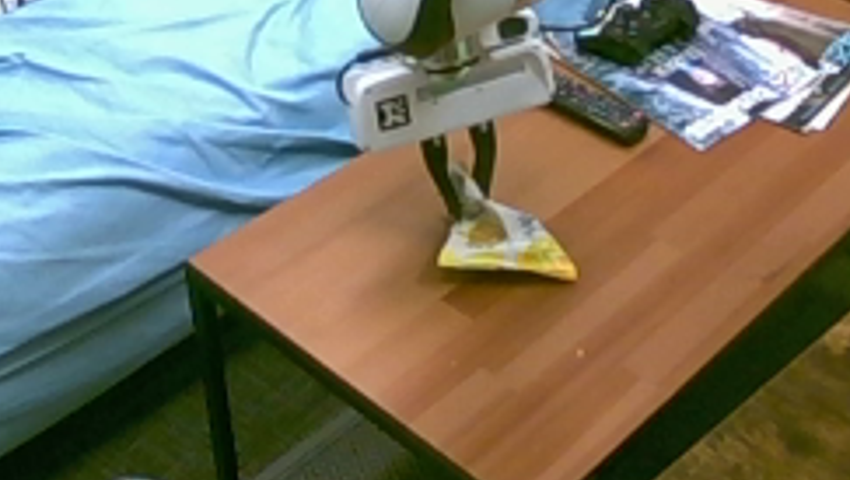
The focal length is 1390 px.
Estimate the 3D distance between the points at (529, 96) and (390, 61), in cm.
14.4
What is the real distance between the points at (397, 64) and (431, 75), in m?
0.034
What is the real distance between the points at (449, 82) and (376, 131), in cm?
8.3
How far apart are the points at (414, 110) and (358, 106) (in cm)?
5.5
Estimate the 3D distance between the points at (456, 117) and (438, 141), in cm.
3.1
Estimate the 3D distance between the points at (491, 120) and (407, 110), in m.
0.091
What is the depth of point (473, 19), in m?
1.136
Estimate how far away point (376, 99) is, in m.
1.274
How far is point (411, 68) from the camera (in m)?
1.279
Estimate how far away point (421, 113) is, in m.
1.296
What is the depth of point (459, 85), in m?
1.303
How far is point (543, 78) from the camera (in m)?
1.328
